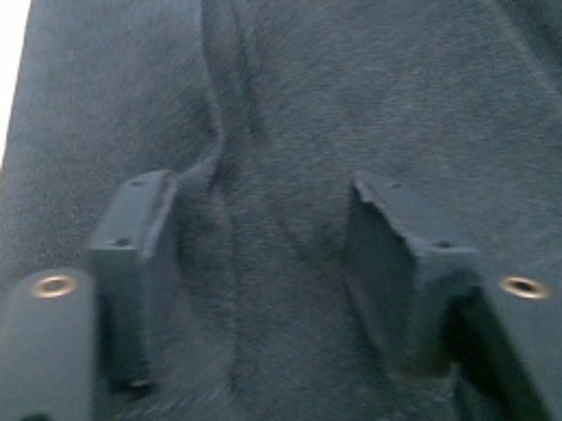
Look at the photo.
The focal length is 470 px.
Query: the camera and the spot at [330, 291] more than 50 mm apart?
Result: yes
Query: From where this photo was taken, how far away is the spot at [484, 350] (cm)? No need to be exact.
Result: 7 cm, roughly.
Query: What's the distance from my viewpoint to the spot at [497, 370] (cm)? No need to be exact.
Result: About 7 cm from the camera.
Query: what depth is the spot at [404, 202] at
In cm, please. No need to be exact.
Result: Depth: 9 cm.
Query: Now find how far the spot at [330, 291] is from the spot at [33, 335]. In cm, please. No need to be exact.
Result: Close to 7 cm.
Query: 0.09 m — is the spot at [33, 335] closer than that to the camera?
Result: yes
